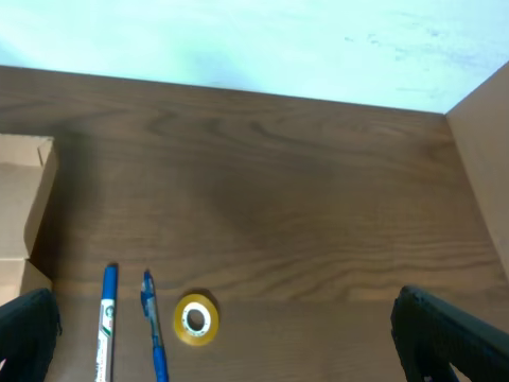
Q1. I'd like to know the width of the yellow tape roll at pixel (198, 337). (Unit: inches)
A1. Looks like 2 inches.

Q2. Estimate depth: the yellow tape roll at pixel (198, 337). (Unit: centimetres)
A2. The camera is 40 centimetres from the yellow tape roll at pixel (198, 337).

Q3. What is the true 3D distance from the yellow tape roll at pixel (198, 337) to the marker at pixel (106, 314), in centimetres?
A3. Around 11 centimetres.

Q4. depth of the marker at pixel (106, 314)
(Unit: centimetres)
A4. Roughly 39 centimetres.

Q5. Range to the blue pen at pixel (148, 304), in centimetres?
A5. 42 centimetres, roughly.

